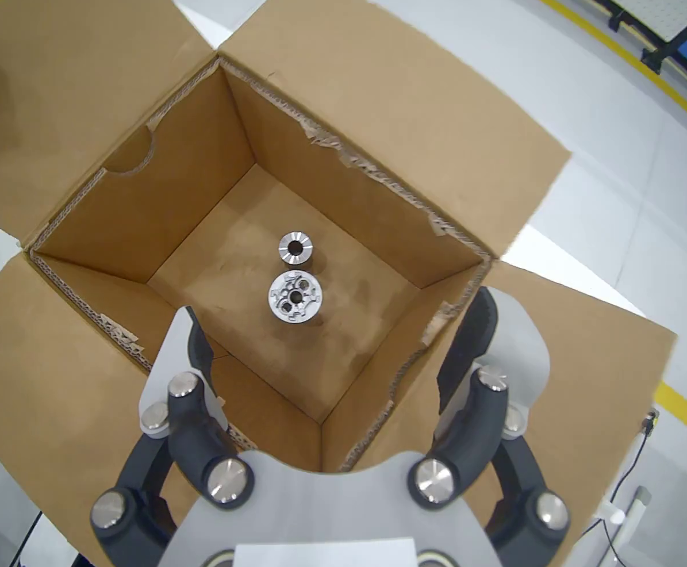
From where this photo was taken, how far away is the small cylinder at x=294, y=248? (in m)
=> It's about 0.324 meters away.
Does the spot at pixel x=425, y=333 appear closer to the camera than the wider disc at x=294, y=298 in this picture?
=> yes
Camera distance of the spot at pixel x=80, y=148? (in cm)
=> Somewhere near 19.8 centimeters.
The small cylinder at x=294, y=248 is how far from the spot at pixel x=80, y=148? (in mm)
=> roughly 203 millimeters
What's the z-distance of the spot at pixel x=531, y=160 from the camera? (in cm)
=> About 22.3 centimeters.
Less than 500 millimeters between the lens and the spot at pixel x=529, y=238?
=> yes
